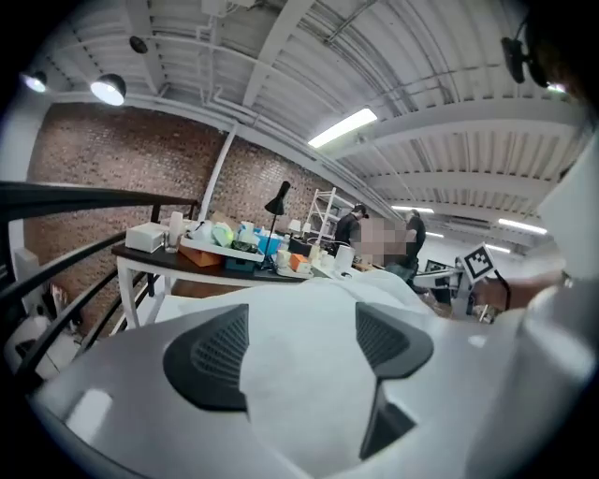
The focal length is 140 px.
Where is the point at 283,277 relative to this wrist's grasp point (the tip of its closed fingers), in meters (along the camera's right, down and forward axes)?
(-0.114, 0.171, 0.627)

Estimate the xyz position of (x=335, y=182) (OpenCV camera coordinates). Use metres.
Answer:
(0.839, -1.365, 3.485)

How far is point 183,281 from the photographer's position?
139.4cm

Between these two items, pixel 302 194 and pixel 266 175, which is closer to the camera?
pixel 266 175

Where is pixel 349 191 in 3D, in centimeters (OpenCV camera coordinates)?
(130.5, -124.7, 377.5)

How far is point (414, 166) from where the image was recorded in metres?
2.413

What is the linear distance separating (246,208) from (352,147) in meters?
2.243

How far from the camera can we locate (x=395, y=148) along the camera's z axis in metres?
2.134

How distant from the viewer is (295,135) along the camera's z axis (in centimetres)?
224.8

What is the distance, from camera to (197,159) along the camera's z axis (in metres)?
1.993

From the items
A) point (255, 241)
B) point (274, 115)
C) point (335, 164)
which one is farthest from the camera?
point (335, 164)

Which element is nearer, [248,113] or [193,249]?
[193,249]

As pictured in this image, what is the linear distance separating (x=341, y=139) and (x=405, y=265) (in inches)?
97.49

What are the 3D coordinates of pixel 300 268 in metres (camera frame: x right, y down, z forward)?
(-0.012, 0.199, 0.828)

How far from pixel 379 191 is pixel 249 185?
3943 millimetres

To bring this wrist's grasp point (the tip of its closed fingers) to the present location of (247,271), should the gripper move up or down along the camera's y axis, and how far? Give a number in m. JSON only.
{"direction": "down", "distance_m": 0.124}

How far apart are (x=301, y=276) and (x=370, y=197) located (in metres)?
4.233

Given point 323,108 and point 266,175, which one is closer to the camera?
point 323,108

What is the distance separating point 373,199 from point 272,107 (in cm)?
371.1

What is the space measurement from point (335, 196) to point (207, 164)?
8.334 feet

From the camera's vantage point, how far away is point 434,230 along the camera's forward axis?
4.355 metres

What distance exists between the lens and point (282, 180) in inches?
112.25

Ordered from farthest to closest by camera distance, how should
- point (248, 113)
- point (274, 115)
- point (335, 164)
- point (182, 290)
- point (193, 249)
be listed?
point (335, 164), point (274, 115), point (248, 113), point (182, 290), point (193, 249)

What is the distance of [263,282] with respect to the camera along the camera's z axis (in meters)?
0.680

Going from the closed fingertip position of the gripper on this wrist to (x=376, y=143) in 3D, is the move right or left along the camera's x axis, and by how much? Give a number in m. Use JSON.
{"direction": "right", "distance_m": 1.131}

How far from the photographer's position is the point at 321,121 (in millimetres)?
2105

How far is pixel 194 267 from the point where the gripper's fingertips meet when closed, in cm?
63.8
